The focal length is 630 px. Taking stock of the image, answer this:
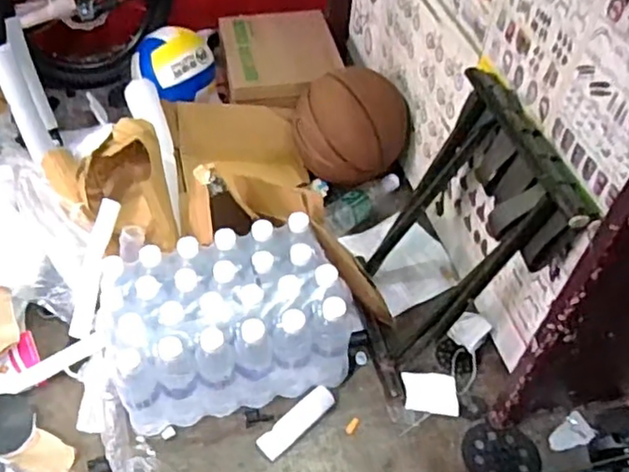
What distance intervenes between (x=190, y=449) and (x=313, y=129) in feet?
2.278

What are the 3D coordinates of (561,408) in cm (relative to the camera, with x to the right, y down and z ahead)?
(40.6, 29.1, 108.4)

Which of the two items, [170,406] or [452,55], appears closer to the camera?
[170,406]

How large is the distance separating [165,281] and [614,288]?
622 millimetres

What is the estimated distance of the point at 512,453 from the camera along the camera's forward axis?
40.42 inches

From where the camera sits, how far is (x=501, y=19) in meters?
1.018

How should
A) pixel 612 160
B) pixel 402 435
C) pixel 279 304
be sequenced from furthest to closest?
pixel 402 435
pixel 279 304
pixel 612 160

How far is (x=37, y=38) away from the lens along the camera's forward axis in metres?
1.608

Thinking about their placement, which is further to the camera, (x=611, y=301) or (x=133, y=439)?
(x=133, y=439)

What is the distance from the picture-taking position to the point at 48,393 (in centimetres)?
104.4

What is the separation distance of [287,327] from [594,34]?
524mm

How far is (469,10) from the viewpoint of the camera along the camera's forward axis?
1111 mm

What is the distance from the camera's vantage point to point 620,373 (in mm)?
1039

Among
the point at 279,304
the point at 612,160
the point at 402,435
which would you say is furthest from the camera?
the point at 402,435

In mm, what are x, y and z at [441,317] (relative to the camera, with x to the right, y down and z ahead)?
(200, 133, 1035)

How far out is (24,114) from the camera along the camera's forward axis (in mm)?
1315

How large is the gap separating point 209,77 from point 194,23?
252mm

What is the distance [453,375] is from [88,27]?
3.915 feet

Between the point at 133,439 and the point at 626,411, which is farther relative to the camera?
the point at 626,411

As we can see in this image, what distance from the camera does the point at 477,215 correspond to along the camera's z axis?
116.4 cm

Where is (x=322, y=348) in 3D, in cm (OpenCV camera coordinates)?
(1.1, 17.6, 97.3)

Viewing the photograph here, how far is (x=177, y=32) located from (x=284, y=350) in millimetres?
894

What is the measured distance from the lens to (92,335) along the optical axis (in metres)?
1.037
